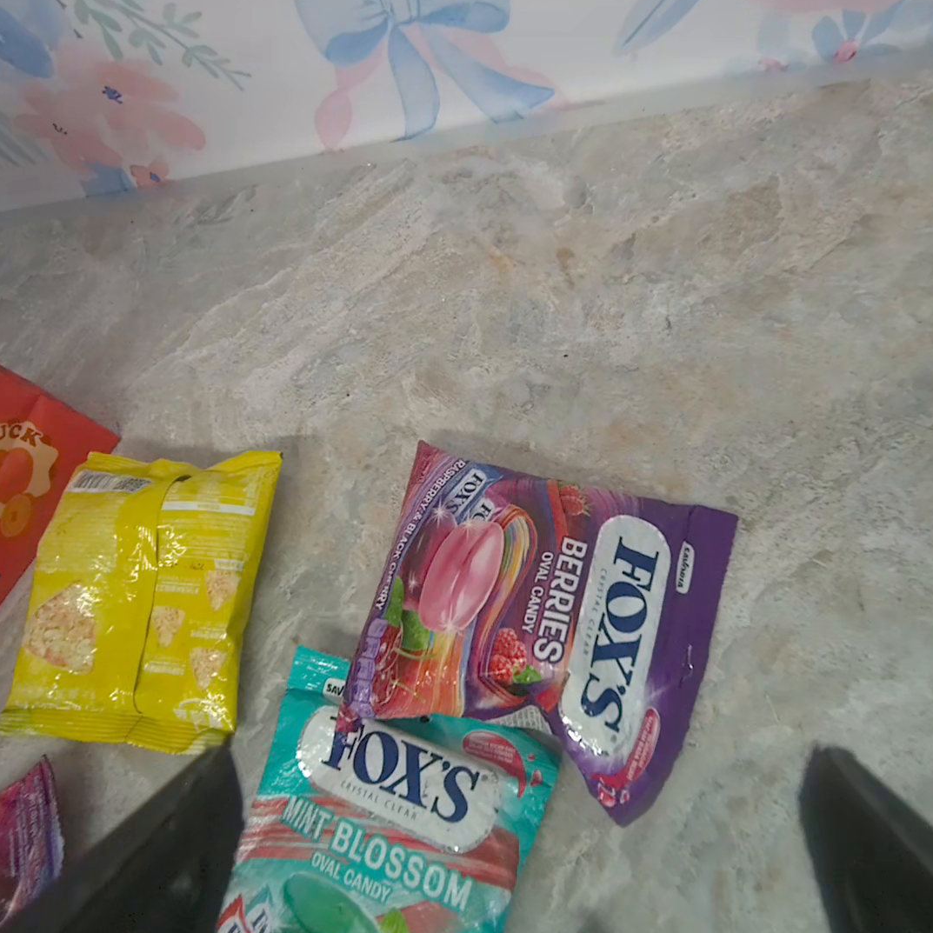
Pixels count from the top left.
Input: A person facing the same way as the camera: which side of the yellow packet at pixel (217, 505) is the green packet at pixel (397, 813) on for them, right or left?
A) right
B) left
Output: A) right
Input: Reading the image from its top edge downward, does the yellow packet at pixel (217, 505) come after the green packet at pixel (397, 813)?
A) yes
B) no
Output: B) no
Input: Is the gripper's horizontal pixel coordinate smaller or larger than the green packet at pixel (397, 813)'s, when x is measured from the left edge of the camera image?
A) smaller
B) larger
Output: B) larger
